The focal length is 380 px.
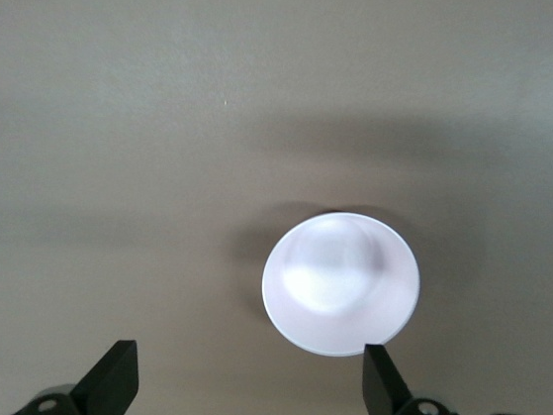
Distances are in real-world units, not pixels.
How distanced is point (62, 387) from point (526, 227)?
44.1cm

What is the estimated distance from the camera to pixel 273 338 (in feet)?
1.12

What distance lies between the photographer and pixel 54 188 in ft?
1.04

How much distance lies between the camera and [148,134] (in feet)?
1.00

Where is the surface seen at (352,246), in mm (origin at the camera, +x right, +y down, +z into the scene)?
(63, 32, 317)

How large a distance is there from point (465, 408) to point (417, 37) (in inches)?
12.91

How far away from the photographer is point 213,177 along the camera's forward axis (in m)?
0.31

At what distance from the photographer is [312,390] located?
353 mm

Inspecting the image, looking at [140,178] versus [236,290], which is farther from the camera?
[236,290]

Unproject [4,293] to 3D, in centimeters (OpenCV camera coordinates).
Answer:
(-24.6, 7.8, 34.0)

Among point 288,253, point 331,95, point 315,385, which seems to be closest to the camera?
point 331,95

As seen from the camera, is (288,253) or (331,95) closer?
(331,95)

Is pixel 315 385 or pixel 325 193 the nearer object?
pixel 325 193

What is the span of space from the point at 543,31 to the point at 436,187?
5.15 inches

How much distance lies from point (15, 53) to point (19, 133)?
0.06 metres

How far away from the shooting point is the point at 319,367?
347 millimetres

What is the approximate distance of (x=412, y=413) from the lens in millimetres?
101

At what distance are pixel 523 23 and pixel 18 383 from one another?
531 mm

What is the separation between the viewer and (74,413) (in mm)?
99

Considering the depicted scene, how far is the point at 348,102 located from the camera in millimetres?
294

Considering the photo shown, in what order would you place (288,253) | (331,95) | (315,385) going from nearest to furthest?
(331,95) → (288,253) → (315,385)

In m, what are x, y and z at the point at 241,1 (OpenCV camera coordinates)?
(-0.025, -0.149, 0.280)

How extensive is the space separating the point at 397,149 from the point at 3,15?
31.3 centimetres
